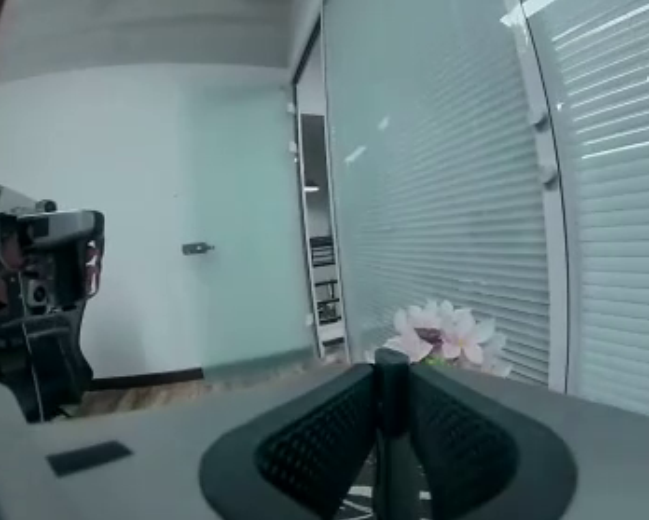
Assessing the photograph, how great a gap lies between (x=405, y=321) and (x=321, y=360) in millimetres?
2105

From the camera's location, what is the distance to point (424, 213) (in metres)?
0.700

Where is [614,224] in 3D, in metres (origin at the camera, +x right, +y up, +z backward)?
(0.399, 0.040, -0.262)

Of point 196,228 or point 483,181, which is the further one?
point 196,228

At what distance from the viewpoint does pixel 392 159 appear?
81.3 cm

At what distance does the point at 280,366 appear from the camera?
2.262 m

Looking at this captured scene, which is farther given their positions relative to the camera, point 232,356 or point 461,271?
point 232,356

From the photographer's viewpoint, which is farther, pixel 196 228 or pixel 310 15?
pixel 196 228

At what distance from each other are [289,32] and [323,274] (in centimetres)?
213.8

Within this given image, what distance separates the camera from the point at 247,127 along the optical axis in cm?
210.1

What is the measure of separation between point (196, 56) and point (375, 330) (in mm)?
2491

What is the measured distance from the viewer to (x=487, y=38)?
0.397 meters

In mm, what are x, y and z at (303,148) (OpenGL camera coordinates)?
(-200, 915, -2242)

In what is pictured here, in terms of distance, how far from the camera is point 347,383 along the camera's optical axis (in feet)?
0.320

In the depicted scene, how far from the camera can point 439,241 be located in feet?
2.165

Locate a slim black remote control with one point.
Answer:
[390, 502]

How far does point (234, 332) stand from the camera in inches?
84.92

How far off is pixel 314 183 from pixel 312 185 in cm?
2.4
